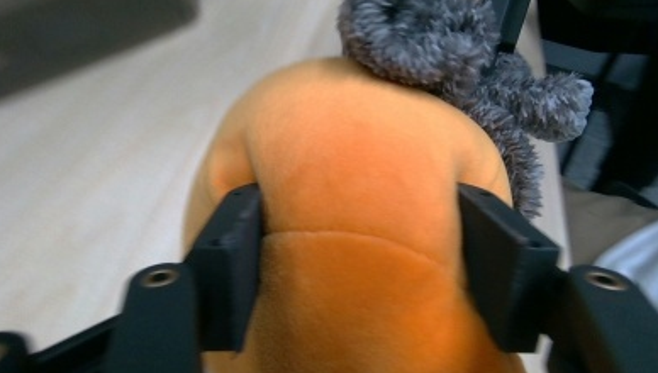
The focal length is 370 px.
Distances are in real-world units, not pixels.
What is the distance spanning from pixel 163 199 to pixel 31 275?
0.071 meters

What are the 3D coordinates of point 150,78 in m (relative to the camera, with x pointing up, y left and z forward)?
(0.079, 0.132, 0.268)

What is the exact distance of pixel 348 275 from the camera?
80mm

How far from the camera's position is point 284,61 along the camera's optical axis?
28.5 cm

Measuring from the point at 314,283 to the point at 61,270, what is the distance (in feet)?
0.545

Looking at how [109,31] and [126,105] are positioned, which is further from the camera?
[109,31]

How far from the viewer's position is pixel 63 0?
0.317 metres

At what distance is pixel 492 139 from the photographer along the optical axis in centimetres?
12.7

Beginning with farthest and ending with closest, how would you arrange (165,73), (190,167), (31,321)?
(165,73) > (190,167) > (31,321)

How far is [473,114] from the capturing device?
0.127m

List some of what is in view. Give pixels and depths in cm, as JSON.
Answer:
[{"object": "orange plush", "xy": [363, 236], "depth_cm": 8.1}]

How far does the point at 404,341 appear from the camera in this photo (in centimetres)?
7.7

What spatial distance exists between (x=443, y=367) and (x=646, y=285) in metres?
0.273

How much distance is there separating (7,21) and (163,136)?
0.643ft

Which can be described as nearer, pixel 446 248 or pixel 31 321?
pixel 446 248

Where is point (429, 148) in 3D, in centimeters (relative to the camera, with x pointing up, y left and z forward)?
(0.9, -2.4, 8.9)

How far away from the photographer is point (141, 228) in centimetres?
19.6

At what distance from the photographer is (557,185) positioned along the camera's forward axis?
0.225m
